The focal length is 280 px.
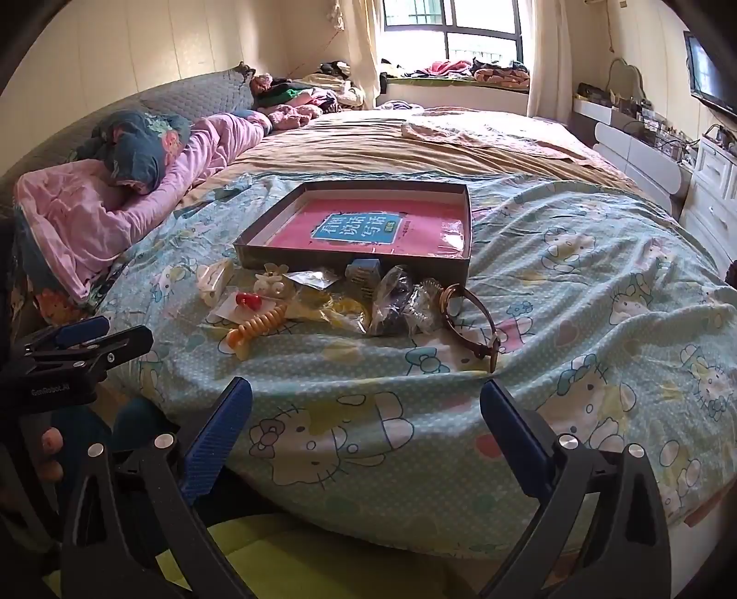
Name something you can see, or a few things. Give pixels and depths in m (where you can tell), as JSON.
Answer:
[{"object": "card", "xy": [248, 301], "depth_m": 0.292}, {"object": "beige blanket", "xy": [415, 148], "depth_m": 0.729}, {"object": "shallow dark box", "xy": [258, 256], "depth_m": 0.348}, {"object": "orange spiral hair tie", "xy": [258, 328]}, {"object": "brown watch", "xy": [475, 320], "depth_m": 0.261}]

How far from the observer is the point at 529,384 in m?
0.183

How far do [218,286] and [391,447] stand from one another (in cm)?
28.2

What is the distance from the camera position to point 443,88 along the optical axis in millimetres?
2125

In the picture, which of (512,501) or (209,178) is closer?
(512,501)

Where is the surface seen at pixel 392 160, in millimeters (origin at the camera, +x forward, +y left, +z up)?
(665, -68, 370)

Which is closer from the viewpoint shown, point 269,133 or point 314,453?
point 314,453

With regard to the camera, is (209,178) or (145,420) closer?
(145,420)

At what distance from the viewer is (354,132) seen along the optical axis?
40.53 inches

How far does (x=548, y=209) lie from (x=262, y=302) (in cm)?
46.3

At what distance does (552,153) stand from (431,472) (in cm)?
94.3

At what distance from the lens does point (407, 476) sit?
169mm

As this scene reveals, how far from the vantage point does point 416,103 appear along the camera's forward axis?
229.3 cm

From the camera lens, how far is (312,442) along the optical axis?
195 mm

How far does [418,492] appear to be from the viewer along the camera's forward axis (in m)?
0.164

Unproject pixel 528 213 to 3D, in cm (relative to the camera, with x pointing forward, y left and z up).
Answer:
(37.5, -25.4, 14.1)

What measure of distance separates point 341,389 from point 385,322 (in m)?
0.074

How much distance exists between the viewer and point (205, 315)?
12.21 inches
